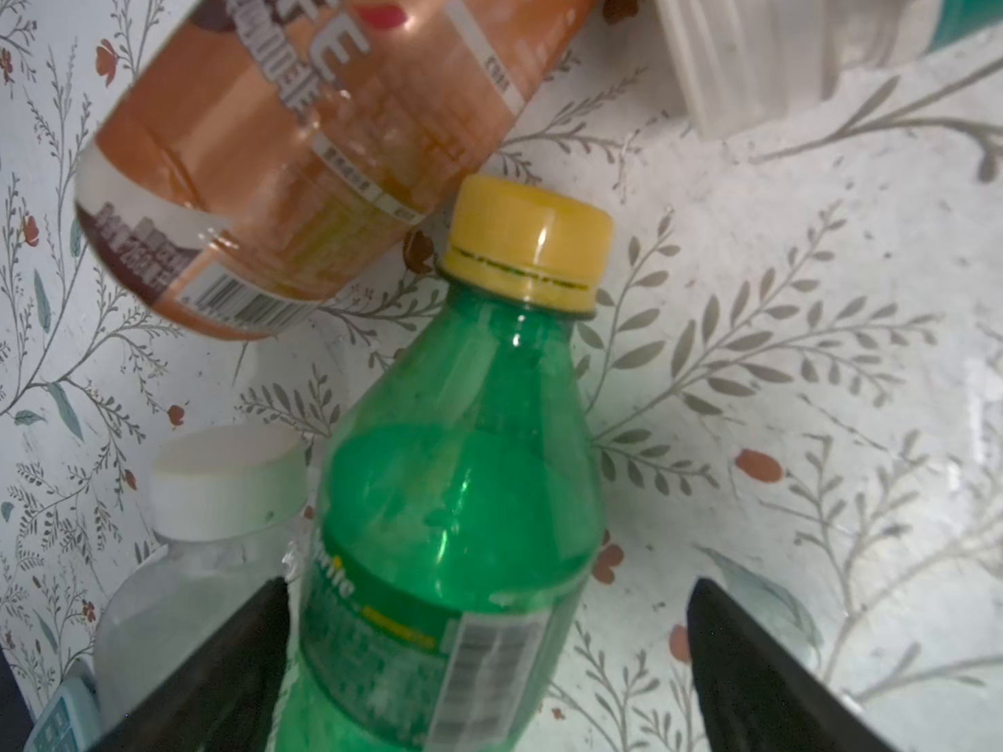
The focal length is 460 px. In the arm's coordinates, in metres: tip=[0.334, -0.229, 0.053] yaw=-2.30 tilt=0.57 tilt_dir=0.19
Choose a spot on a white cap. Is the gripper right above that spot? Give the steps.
White cap: at (227, 485)
Going straight down, the gripper lands at: (482, 612)
Offset right in the picture: about -0.070 m
Offset up in the picture: about 0.014 m
Picture right, in the arm's axes = (cos(yaw), sin(yaw)) = (cos(-2.30), sin(-2.30)) = (-0.666, -0.746)
Picture up, in the arm's axes = (-sin(yaw), cos(yaw)) = (0.746, -0.666)
Move = offset right * picture right + offset up * picture up = -0.070 * (-0.666, -0.746) + 0.014 * (0.746, -0.666) = (0.057, 0.043) m
Target = tip + move = (0.334, -0.229) + (0.057, 0.043) = (0.391, -0.186) m
Distance to move = sqrt(0.057^2 + 0.043^2) = 0.071 m
Lined up (within 0.02 m)? 0.071 >= 0.02, so no
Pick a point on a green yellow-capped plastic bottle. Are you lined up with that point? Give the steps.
Green yellow-capped plastic bottle: at (460, 505)
Going straight down, the gripper lands at: (482, 612)
Offset right in the picture: about 0.003 m
Offset up in the picture: about 0.027 m
Picture right, in the arm's axes = (cos(yaw), sin(yaw)) = (cos(-2.30), sin(-2.30)) = (-0.666, -0.746)
Picture up, in the arm's axes = (-sin(yaw), cos(yaw)) = (0.746, -0.666)
Move = offset right * picture right + offset up * picture up = 0.003 * (-0.666, -0.746) + 0.027 * (0.746, -0.666) = (0.018, -0.020) m
Target = tip + move = (0.334, -0.229) + (0.018, -0.020) = (0.352, -0.249) m
Distance to move = sqrt(0.018^2 + (-0.020)^2) = 0.027 m
Lined up (within 0.02 m)? 0.027 >= 0.02, so no
